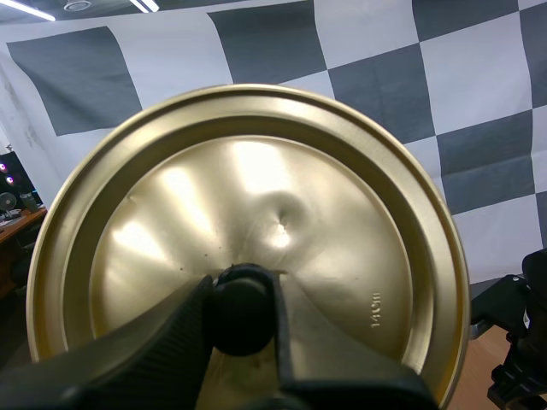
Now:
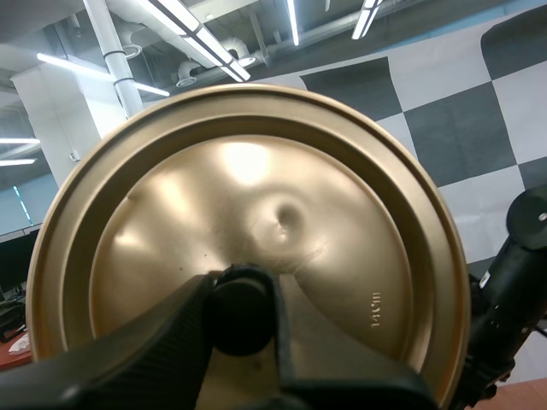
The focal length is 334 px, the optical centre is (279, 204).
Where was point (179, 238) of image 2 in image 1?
moved
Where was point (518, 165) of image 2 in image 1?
[436, 136]
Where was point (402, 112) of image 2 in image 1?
[326, 69]
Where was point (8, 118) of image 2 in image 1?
out of view
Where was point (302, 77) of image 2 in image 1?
[210, 14]
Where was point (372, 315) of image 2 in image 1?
moved
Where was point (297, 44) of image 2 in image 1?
out of view
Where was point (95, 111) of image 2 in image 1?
out of view
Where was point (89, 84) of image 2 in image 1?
out of view
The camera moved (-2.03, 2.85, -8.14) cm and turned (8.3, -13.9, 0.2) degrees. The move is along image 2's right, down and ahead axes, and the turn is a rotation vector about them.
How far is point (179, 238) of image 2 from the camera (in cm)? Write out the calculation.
Match in image 1: it moved, so can't triangulate
Depth ≈ 14.5 cm
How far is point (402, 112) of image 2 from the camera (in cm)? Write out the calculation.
Match in image 1: (326, 69)
Lens distortion: small
Corrected for the turn = (326, 69) rotated by (-8.3, 13.9, -0.2) degrees = (409, 116)
Disparity in x = 409 - 402 = 7 px, too small to triangulate
Depth ≈ 62.9 cm
